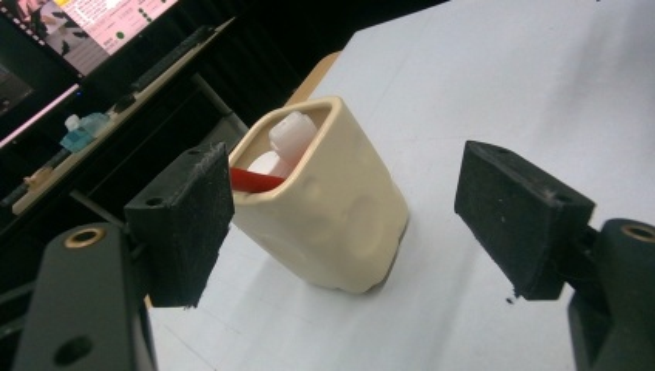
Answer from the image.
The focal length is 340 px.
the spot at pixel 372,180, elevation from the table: 0.062 meters
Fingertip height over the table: 0.128 meters
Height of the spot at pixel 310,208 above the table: 0.089 meters
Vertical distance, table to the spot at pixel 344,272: 0.036 meters
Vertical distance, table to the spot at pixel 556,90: 0.000 meters
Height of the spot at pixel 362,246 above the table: 0.044 meters
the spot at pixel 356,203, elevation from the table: 0.065 meters
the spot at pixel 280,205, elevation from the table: 0.101 meters
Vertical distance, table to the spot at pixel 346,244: 0.055 meters
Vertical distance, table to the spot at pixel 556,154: 0.000 meters
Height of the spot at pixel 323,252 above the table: 0.060 meters
